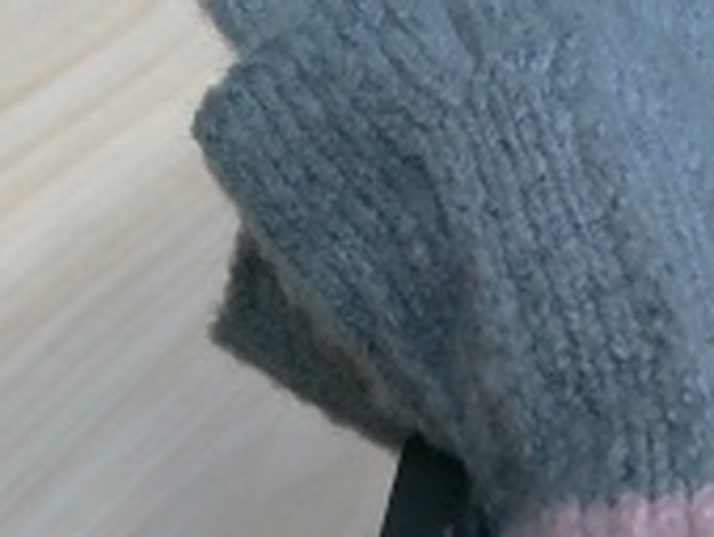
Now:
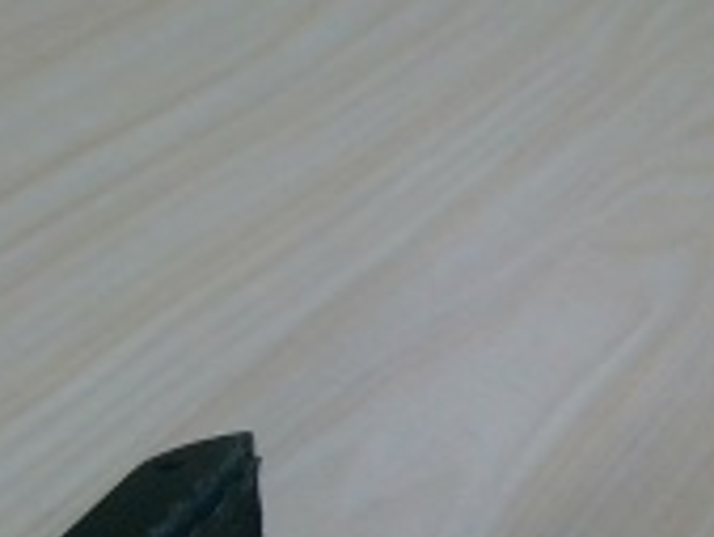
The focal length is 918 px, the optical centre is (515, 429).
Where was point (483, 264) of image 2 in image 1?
hidden
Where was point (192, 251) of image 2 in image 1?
[89, 240]
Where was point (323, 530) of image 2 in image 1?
[247, 514]
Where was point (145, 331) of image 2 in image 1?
[52, 327]
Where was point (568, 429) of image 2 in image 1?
hidden
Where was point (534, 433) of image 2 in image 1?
hidden
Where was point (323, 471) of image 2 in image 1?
[242, 457]
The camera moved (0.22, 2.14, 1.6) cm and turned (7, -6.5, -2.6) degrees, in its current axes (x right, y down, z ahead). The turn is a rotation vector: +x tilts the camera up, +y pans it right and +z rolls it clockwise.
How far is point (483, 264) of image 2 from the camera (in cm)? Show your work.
Match in image 1: hidden, so can't triangulate
Depth ≈ 23.8 cm
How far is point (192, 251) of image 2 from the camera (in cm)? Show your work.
Match in image 1: (89, 240)
Lens distortion: small
Without the rotation = (89, 240) rotated by (-7, 6.5, 2.6) degrees = (222, 345)
Parallax in y = 345 - 251 = 94 px
Pixels from centre = 345 - 429 = -84 px
Depth = (focal length * move down - pixels from centre * move ahead) / parallax = (918 * 2.14 - (-84) * 1.6) / 94 = (1964.52 - (-134.4)) / 94 = 2098.92 / 94 = 22.3 cm
